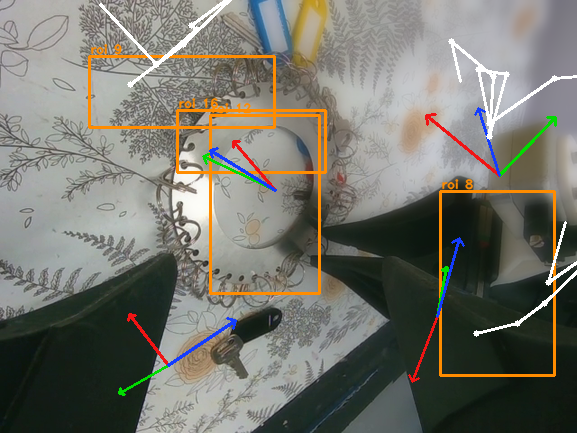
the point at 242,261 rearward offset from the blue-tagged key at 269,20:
4.0cm
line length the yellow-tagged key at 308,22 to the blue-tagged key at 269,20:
3.5cm
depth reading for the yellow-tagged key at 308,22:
23.2cm
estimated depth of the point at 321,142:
26.9cm
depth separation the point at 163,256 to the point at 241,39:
6.6cm
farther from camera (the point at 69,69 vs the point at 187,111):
The point at 187,111
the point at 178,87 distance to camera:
18.9cm
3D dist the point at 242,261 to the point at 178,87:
12.1cm
